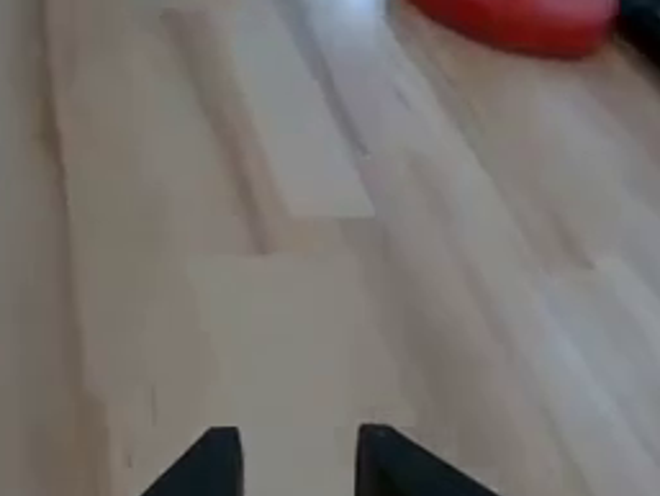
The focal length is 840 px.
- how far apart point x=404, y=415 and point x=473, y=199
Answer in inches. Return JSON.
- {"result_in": 5.8}
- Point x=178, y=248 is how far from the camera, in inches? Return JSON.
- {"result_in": 12.8}
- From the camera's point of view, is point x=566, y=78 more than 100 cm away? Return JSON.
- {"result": false}
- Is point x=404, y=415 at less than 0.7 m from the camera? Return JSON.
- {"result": true}
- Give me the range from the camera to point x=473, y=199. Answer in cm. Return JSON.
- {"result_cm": 40.9}
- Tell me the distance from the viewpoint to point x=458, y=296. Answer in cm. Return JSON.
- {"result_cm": 35.1}
